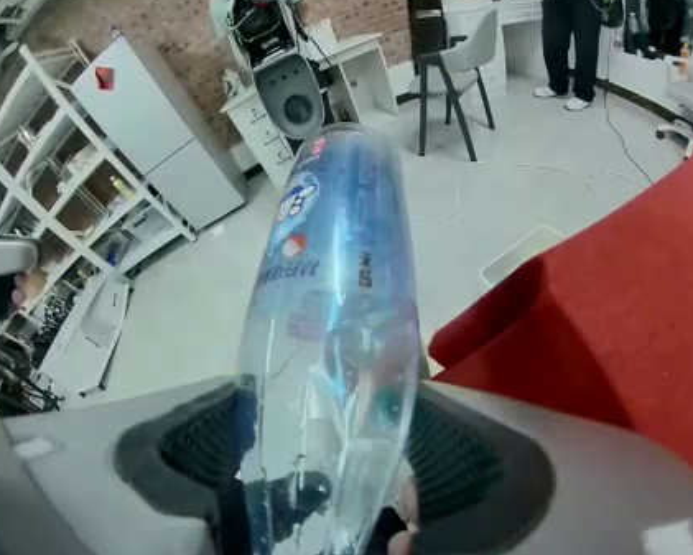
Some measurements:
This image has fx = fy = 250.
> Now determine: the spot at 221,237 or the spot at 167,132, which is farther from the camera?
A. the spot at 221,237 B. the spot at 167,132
A
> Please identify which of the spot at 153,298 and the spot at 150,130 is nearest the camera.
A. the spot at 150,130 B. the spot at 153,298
A
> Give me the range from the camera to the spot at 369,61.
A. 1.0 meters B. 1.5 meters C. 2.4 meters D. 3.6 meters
B
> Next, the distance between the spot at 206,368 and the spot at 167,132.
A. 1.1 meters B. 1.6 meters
B
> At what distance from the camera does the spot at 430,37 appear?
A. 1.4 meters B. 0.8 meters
A
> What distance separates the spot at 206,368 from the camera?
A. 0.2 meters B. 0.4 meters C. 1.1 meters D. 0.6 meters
C
